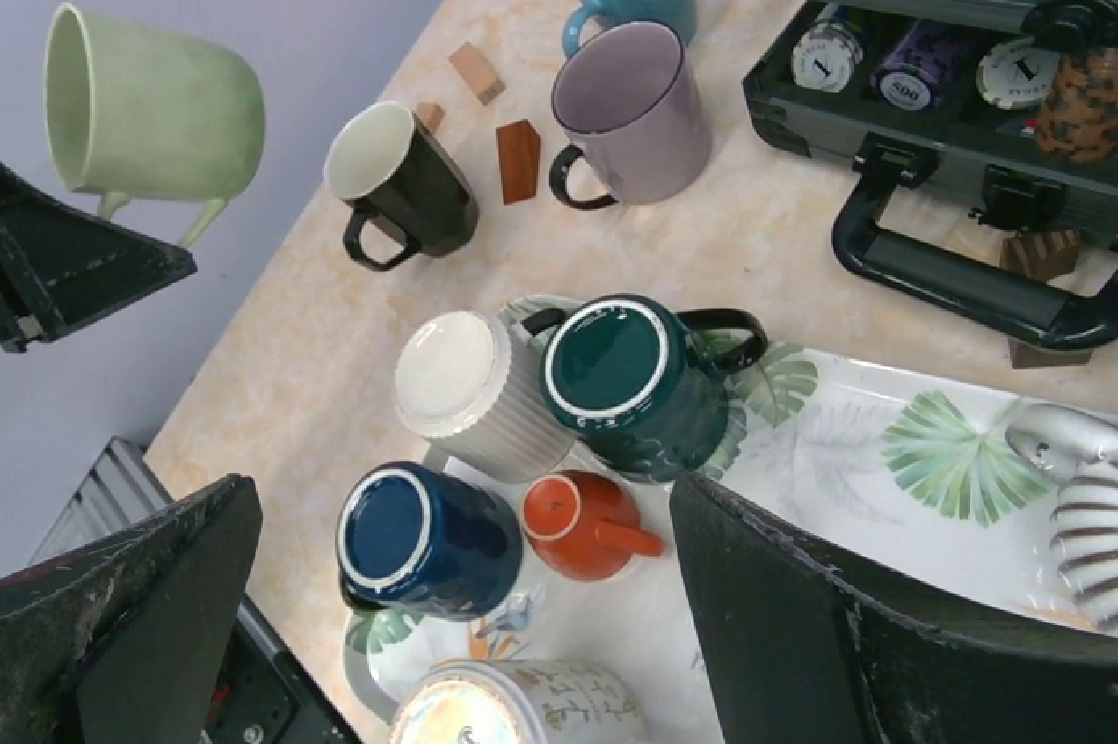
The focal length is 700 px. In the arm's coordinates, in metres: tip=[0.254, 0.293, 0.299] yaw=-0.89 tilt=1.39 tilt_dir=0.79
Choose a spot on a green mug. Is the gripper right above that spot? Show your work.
Green mug: at (145, 105)
Going straight down, the gripper lands at: (737, 647)
Offset right in the picture ~ -0.175 m
Offset up in the picture ~ 0.220 m
Picture right, in the arm's axes = (cos(yaw), sin(yaw)) = (cos(-0.89), sin(-0.89)) = (0.629, -0.777)
Picture up, in the arm's axes = (-sin(yaw), cos(yaw)) = (0.777, 0.629)
Move = offset right * picture right + offset up * picture up = -0.175 * (0.629, -0.777) + 0.220 * (0.777, 0.629) = (0.061, 0.274) m
Goal = tip + move = (0.254, 0.293) + (0.061, 0.274) = (0.315, 0.567) m
Length of the move = sqrt(0.061**2 + 0.274**2) = 0.281 m
Lined up (within 0.02 m)? 0.281 >= 0.02, so no
